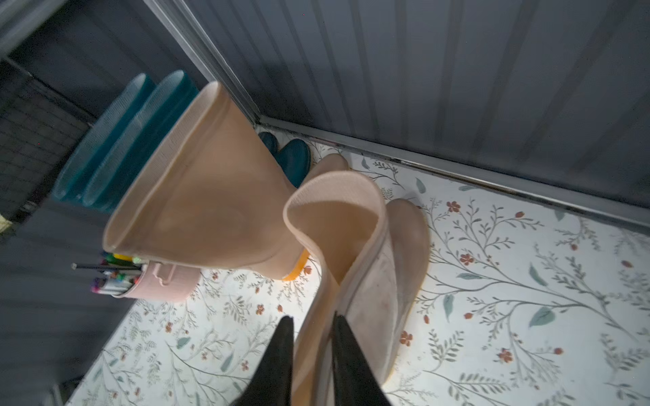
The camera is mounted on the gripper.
To push the beige boot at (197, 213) off the nearer of the photo's left and right edges, which side of it do I poke, left or right?
=> Right
If this image were spun half a turn, would the gripper appear right of the beige boot?
=> No
